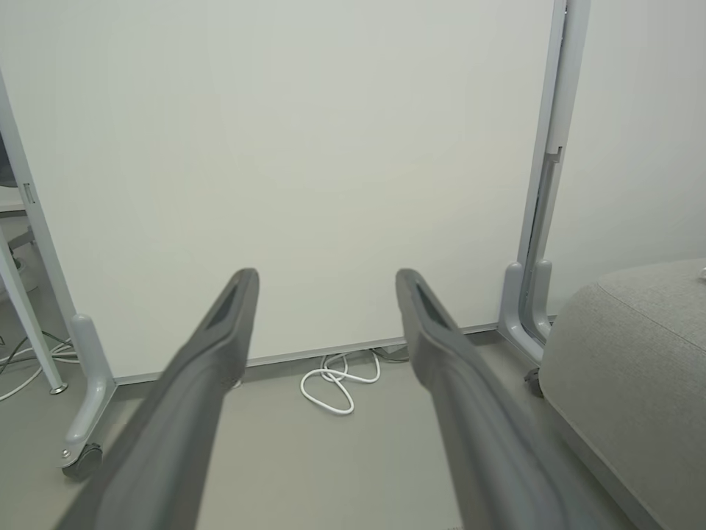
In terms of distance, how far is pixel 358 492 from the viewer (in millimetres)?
614

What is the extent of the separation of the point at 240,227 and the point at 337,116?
27.8 cm

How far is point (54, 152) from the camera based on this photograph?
0.57 m

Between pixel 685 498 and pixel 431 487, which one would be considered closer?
pixel 685 498

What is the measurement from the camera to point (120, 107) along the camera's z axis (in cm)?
56.8

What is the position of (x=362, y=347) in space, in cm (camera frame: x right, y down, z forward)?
(2.2, 19.6, 86.9)

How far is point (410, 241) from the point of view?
2.564 ft

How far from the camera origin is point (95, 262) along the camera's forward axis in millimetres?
662

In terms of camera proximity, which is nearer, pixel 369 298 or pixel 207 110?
pixel 207 110

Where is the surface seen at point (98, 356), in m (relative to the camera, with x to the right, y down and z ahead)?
(-0.540, 0.195, 0.734)

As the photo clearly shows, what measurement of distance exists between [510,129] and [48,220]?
0.90 metres

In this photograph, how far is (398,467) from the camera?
65.9 centimetres

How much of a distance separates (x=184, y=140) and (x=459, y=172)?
1.740ft

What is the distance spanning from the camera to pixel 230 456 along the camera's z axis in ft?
2.22

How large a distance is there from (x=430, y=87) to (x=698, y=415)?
1.996ft

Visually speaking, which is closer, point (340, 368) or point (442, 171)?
point (442, 171)

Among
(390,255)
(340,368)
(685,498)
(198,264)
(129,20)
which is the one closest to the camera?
(685,498)

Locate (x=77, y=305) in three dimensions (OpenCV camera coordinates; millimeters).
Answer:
(-551, 81, 688)

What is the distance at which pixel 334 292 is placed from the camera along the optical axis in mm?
794

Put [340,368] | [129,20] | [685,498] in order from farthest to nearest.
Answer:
[340,368], [129,20], [685,498]

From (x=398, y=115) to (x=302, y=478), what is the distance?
0.68 meters

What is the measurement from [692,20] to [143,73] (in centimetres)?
106.1

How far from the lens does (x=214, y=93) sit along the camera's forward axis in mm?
590
